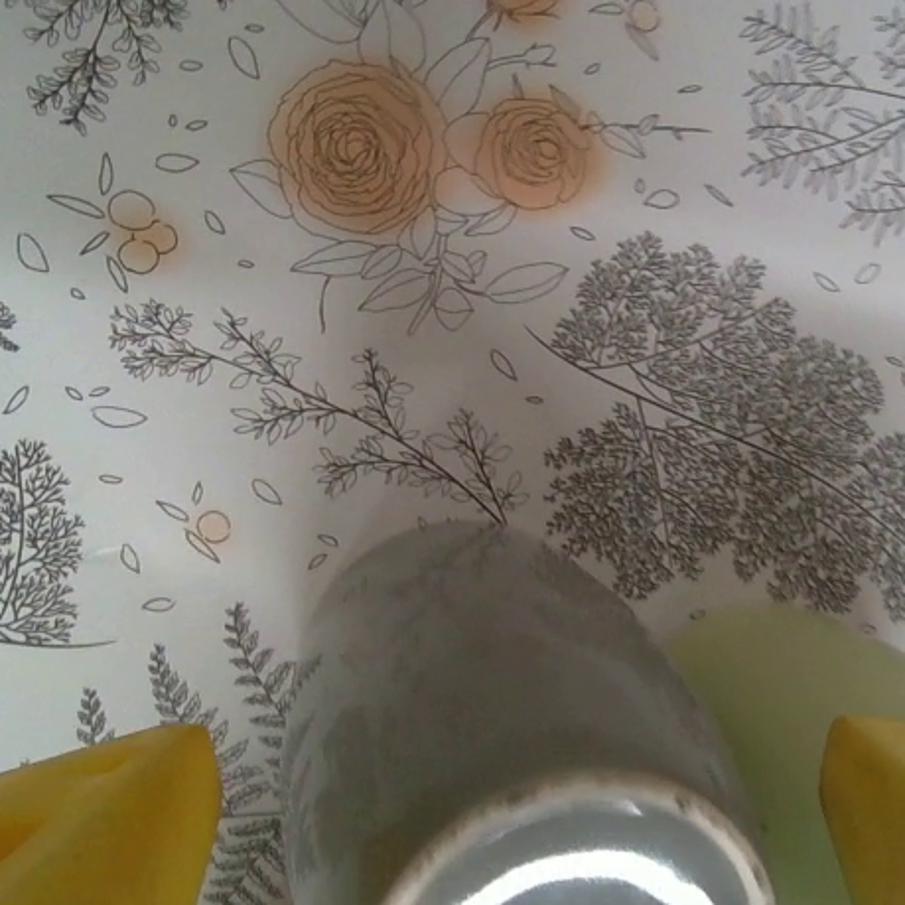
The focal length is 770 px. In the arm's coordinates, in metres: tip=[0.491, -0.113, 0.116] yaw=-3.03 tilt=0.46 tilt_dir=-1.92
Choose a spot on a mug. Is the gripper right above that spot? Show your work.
Mug: at (509, 777)
Spot straight below the gripper: (520, 755)
Error right in the picture ≈ -0.002 m
Error up in the picture ≈ -0.001 m
Picture right, in the arm's axes = (cos(yaw), sin(yaw)) = (cos(-3.03), sin(-3.03)) = (-0.994, -0.111)
Picture up, in the arm's axes = (-sin(yaw), cos(yaw)) = (0.111, -0.994)
Move = error right · picture right + error up · picture up = -0.002 · (-0.994, -0.111) + (-0.001) · (0.111, -0.994) = (0.002, 0.001) m
Target = tip + move = (0.491, -0.113) + (0.002, 0.001) = (0.493, -0.112) m
Distance to move = √(0.002² + 0.001²) = 0.002 m
Lined up (within 0.02 m)? 0.002 < 0.02, so yes
